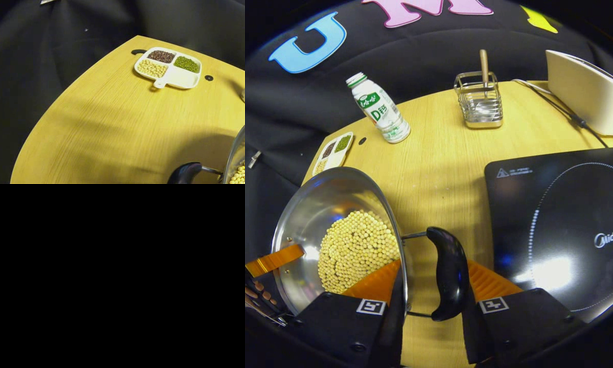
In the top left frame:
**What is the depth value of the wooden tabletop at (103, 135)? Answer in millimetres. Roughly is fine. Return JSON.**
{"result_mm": 236}

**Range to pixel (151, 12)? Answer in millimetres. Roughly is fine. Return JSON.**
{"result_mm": 503}

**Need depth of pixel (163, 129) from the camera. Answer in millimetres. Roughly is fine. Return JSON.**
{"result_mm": 245}

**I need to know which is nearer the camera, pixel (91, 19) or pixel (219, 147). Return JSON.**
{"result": "pixel (219, 147)"}

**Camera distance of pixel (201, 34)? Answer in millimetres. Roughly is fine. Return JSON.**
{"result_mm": 498}

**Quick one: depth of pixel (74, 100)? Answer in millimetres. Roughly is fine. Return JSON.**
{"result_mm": 289}

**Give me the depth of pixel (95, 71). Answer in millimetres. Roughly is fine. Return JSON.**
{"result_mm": 360}

